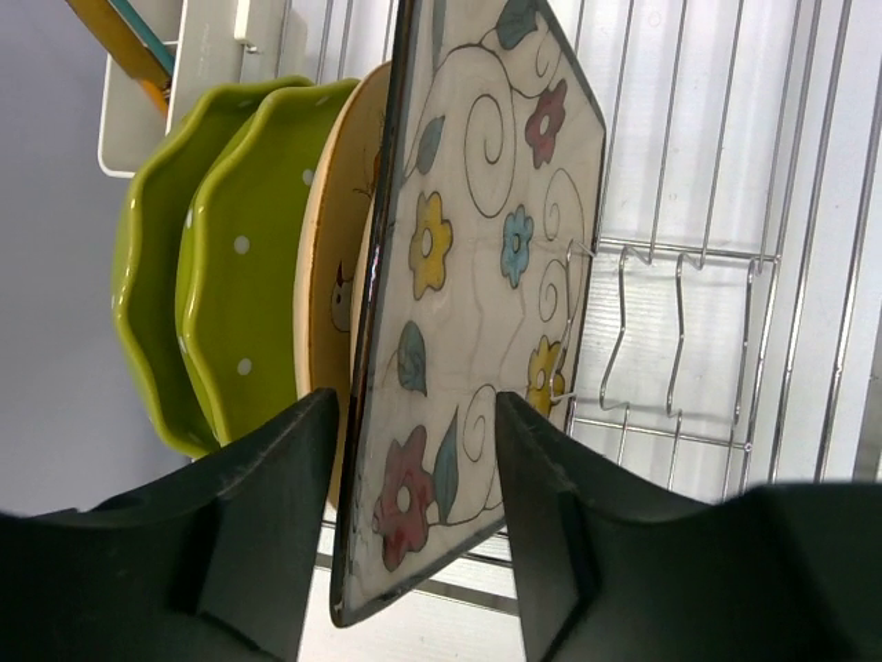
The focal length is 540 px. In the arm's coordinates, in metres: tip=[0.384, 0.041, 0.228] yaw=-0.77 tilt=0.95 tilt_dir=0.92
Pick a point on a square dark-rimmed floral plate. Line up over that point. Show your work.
Square dark-rimmed floral plate: pixel (485, 219)
Going straight down, the gripper lands at: (428, 397)
Error right in the image ~ 0.017 m
Error up in the image ~ 0.063 m
Image right, in the arm's axes = (cos(yaw), sin(yaw)) = (cos(-0.77), sin(-0.77)) = (0.718, -0.696)
Image up, in the arm's axes = (-sin(yaw), cos(yaw)) = (0.696, 0.718)
Move = error right * image right + error up * image up = 0.017 * (0.718, -0.696) + 0.063 * (0.696, 0.718) = (0.056, 0.033) m
Goal = tip + move = (0.384, 0.041) + (0.056, 0.033) = (0.440, 0.074) m
Length of the move = sqrt(0.056**2 + 0.033**2) = 0.065 m
Lined up to begin with (within 0.02 m)? 0.065 >= 0.02, so no
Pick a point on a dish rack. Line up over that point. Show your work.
Dish rack: pixel (736, 295)
Going straight down, the gripper lands at: (428, 397)
Error right in the image ~ 0.159 m
Error up in the image ~ 0.055 m
Image right, in the arm's axes = (cos(yaw), sin(yaw)) = (cos(-0.77), sin(-0.77)) = (0.718, -0.696)
Image up, in the arm's axes = (-sin(yaw), cos(yaw)) = (0.696, 0.718)
Move = error right * image right + error up * image up = 0.159 * (0.718, -0.696) + 0.055 * (0.696, 0.718) = (0.152, -0.071) m
Goal = tip + move = (0.384, 0.041) + (0.152, -0.071) = (0.536, -0.030) m
Length of the move = sqrt(0.152**2 + (-0.071)**2) = 0.168 m
Lined up to begin with (within 0.02 m)? 0.168 >= 0.02, so no
